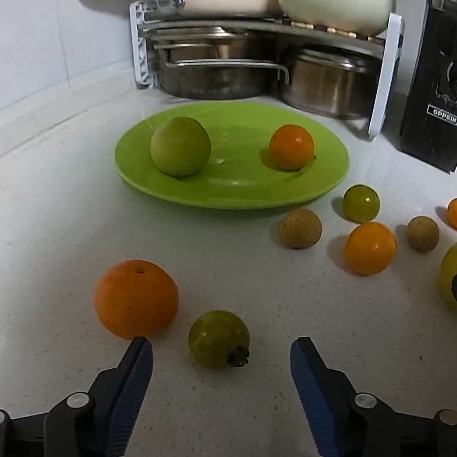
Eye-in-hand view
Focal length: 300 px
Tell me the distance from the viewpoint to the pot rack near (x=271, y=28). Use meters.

Somewhere near 0.281 m.

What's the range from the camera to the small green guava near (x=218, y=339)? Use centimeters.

13.0 cm from the camera.

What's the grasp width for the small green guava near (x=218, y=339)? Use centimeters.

Around 2.8 cm, I'd say.

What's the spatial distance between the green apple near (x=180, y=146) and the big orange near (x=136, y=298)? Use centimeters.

I get 13.5 cm.

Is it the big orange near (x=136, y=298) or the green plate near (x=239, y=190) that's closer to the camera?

The big orange, by the look of it.

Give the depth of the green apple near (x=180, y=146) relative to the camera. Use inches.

Estimated at 8.5 in.

